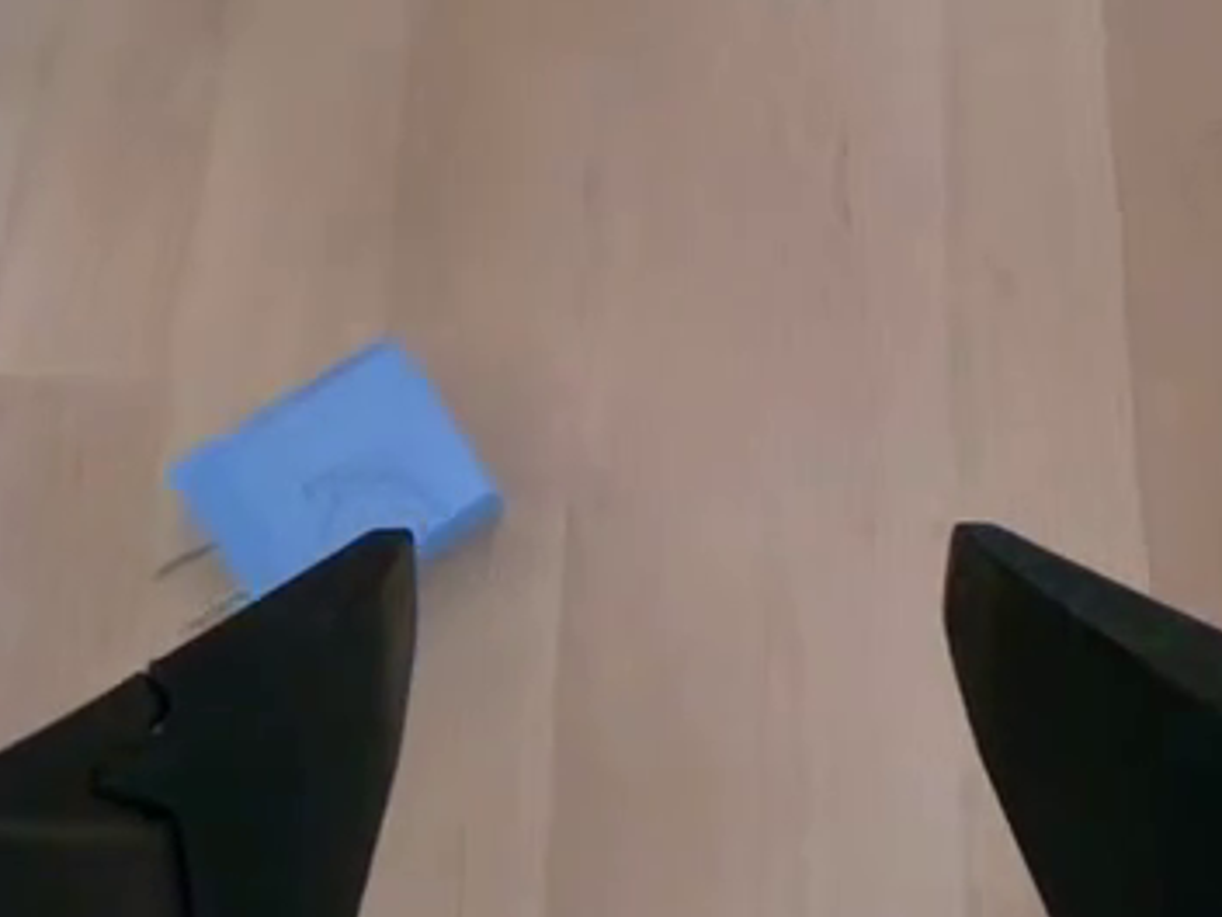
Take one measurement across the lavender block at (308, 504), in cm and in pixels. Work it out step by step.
Real size ≈ 5.5 cm
Opposite edges: (218, 556), (457, 420)
Size in pixels = √((457 - 218)² + (556 - 420)²) = 275 px
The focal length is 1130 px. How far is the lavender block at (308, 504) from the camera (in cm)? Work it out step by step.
Distance = focal length · real size / size in pixels = 1130 · 5.5 / 275 = 22.6 cm
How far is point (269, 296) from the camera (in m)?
0.270
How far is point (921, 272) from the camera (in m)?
0.284
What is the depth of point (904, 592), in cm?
26.2
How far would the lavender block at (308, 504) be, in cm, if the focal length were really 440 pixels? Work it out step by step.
Distance = focal length · real size / size in pixels = 440 · 5.5 / 275 = 8.8 cm
